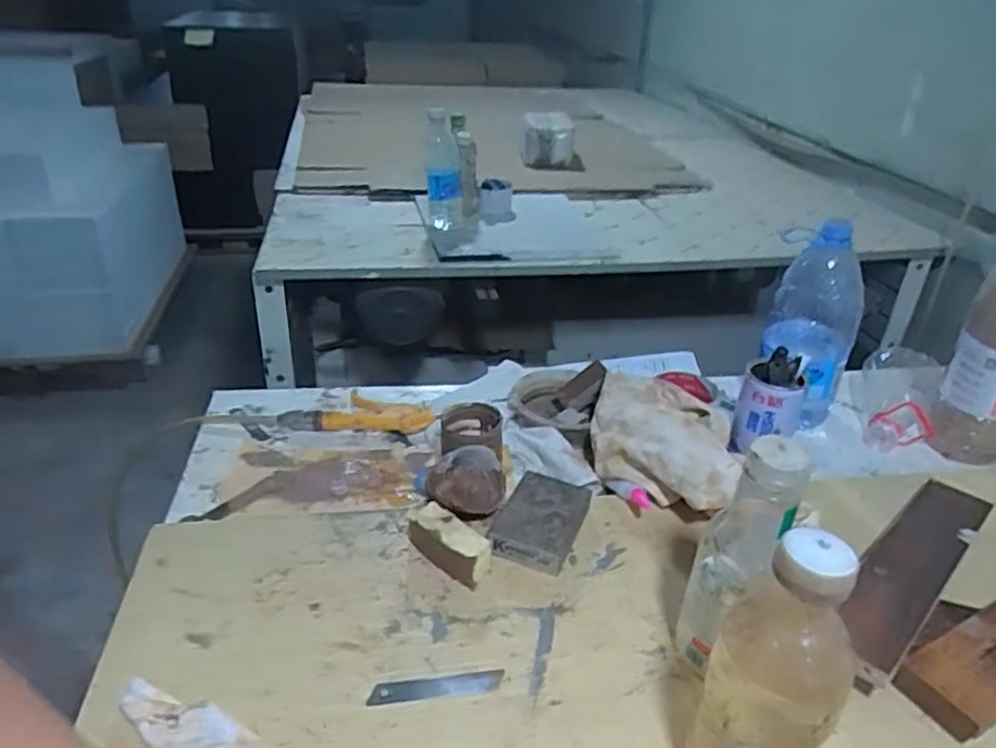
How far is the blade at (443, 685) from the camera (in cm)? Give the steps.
Opposite edges: (369, 695), (501, 680)
Physical size ≈ 9.9 cm
Size in pixels = √((501 − 369)² + (695 − 680)²) = 133 px
Focal length ≈ 710 px
Distance from the camera = focal length × physical size ÷ size in pixels = 710 × 9.9 ÷ 133 = 52.8 cm
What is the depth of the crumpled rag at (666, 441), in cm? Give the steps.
Opposite edges: (591, 421), (741, 473)
Physical size ≈ 16.7 cm
Size in pixels = √((741 − 591)² + (473 − 421)²) = 159 px
Distance from the camera = focal length × physical size ÷ size in pixels = 710 × 16.7 ÷ 159 = 74.6 cm
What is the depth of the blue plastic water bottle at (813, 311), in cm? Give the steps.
Opposite edges: (855, 251), (800, 427)
Physical size ≈ 22.0 cm
Size in pixels = √((855 − 800)² + (427 − 251)²) = 184 px
Distance from the camera = focal length × physical size ÷ size in pixels = 710 × 22.0 ÷ 184 = 84.9 cm
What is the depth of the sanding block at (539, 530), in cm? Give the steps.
Opposite edges: (554, 478), (522, 565)
Physical size ≈ 8.7 cm
Size in pixels = √((554 − 522)² + (565 − 478)²) = 93 px
Distance from the camera = focal length × physical size ÷ size in pixels = 710 × 8.7 ÷ 93 = 66.4 cm
